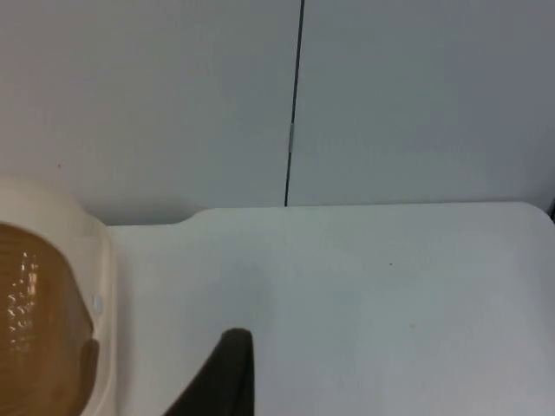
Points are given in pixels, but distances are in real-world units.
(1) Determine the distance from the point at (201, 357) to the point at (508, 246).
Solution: About 43 centimeters.
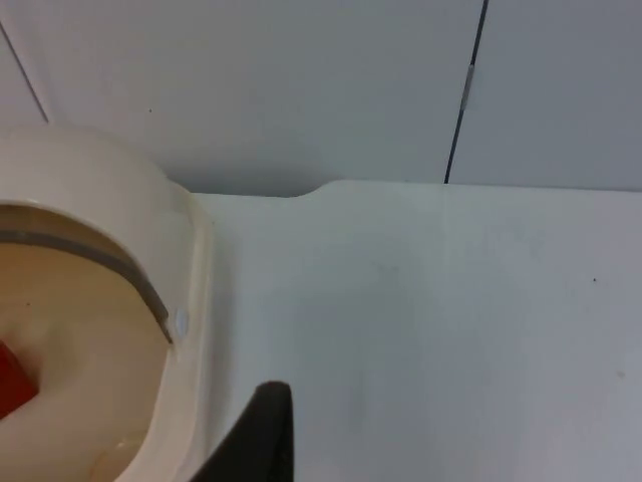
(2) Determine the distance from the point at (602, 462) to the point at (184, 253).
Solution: About 34 centimeters.
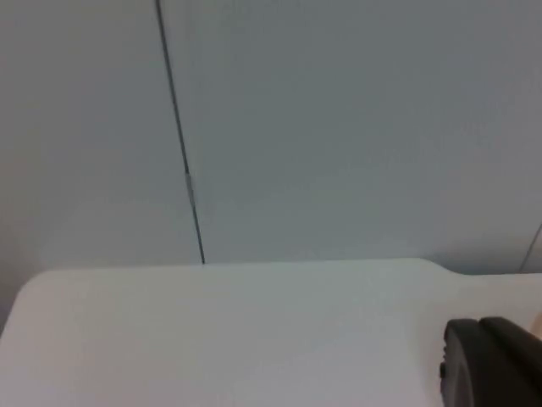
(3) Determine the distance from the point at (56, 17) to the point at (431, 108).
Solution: About 32 centimeters.
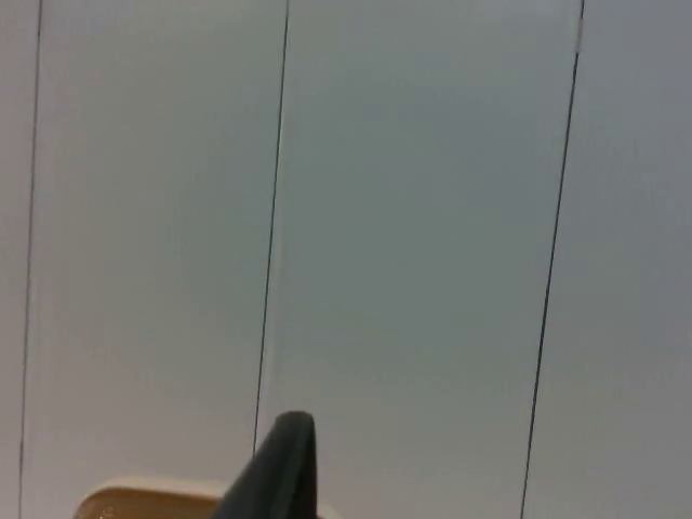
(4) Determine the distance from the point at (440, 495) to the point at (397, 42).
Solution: About 40 centimeters.
